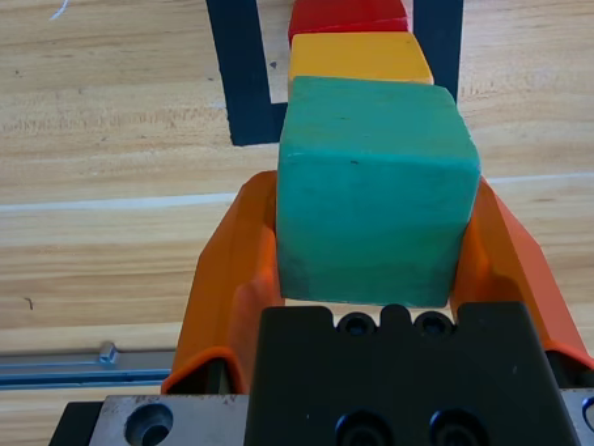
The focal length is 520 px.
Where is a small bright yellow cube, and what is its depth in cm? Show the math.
Position in the image: (331, 55)
Edge pixels: (290, 62), (422, 55)
Size in pixels = √((422 - 290)² + (62 - 55)²) = 132 px
Actual size ≈ 3.8 cm
Depth = focal length × actual size / size in pixels = 520 × 3.8 / 132 = 15.0 cm
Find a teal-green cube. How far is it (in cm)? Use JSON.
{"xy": [380, 166], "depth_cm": 10.1}
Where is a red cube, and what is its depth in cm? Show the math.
Position in the image: (372, 9)
Edge pixels: (291, 19), (402, 8)
Size in pixels = √((402 - 291)² + (19 - 8)²) = 112 px
Actual size ≈ 4.0 cm
Depth = focal length × actual size / size in pixels = 520 × 4.0 / 112 = 18.6 cm
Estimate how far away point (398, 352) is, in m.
0.07
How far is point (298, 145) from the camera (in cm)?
10.1
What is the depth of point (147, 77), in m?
0.22
